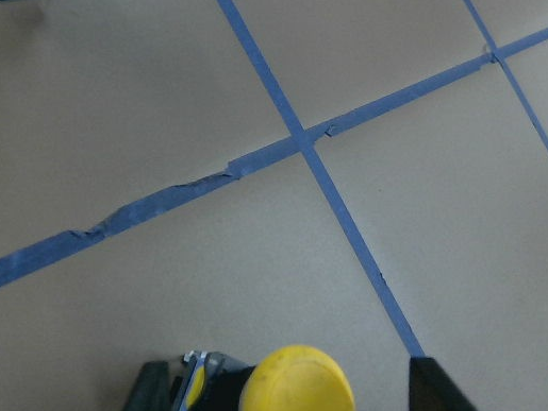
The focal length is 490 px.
Okay, the spot at [297, 404] versus the surface at [204, 9]: which one's closer to the camera?
The spot at [297, 404]
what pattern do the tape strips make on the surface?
grid of crossing lines
Say how far the surface at [71, 228] is from the surface at [204, 9]. Use centimetres. Round it.
Approx. 14 cm
Please determine how far apart the surface at [516, 400] and the spot at [297, 404] are. Use centimetres. Round it.
Approx. 23 cm
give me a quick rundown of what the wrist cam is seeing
A plain, pale greyish surface is marked with strips of blue tape that cross each other. At the bottom edge there's a rounded yellow object next to some black and yellow parts, with dark blurry shapes on either side. Most of the surface is otherwise empty.
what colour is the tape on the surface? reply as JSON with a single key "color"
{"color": "blue"}
